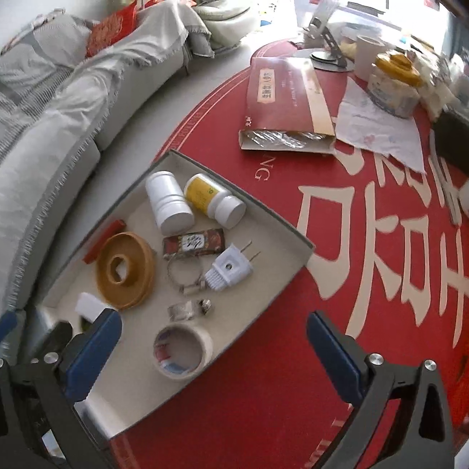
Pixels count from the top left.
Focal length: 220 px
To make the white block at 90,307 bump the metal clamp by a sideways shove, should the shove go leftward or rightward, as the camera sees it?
rightward
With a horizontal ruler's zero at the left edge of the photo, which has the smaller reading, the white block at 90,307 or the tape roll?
the white block
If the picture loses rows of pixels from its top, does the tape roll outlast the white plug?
yes
